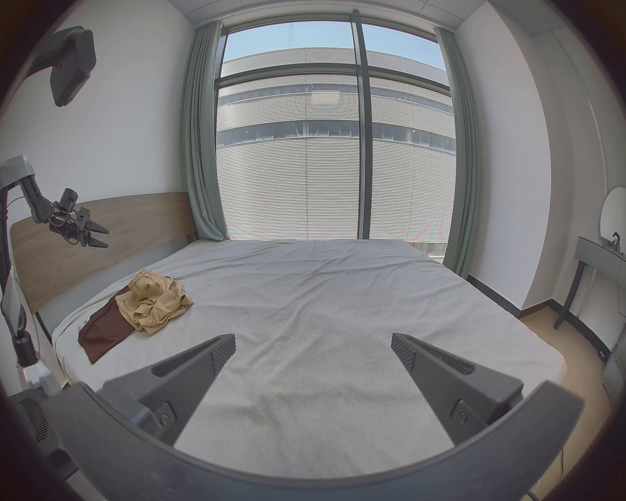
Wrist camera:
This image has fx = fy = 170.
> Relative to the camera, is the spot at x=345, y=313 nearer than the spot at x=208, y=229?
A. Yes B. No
A
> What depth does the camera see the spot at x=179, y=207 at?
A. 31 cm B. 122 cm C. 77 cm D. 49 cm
B
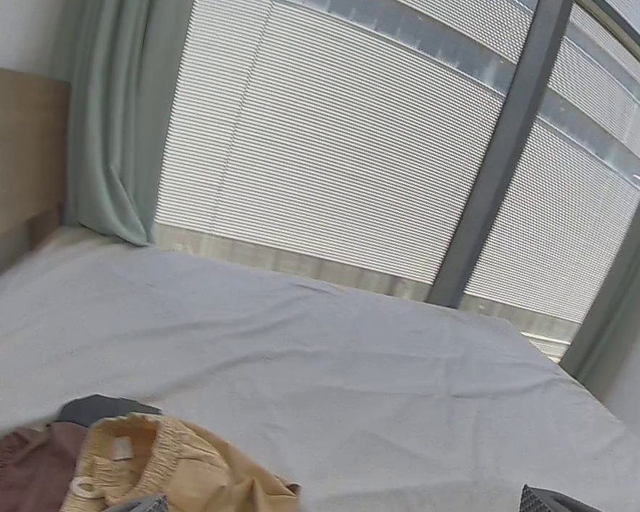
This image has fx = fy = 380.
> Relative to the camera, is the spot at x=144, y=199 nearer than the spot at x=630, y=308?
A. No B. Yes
B
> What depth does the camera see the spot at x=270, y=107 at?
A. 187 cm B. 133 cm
B
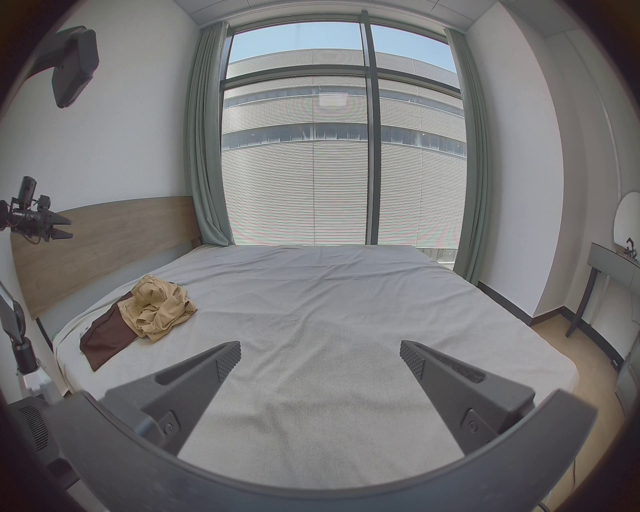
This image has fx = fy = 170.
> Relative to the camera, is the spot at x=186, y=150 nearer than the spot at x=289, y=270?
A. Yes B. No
B
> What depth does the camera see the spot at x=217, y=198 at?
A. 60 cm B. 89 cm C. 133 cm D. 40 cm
C
